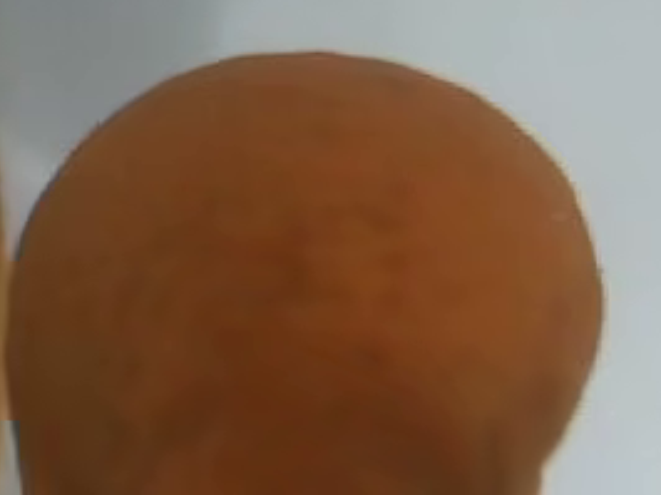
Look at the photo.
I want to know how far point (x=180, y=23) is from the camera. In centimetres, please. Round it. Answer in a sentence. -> From the viewpoint of this photo, point (x=180, y=23) is 32 cm away.
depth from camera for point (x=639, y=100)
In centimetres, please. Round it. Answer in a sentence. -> The distance between the lens and point (x=639, y=100) is 31 cm.
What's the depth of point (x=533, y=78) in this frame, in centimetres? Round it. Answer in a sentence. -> Measured from the camera, point (x=533, y=78) is 31 cm away.
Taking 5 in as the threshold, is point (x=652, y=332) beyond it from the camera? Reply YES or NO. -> YES
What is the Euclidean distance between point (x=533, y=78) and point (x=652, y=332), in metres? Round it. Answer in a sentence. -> The distance from point (x=533, y=78) to point (x=652, y=332) is 0.07 m.
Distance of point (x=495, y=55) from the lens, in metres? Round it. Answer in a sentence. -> The camera sees point (x=495, y=55) at a depth of 0.31 m.
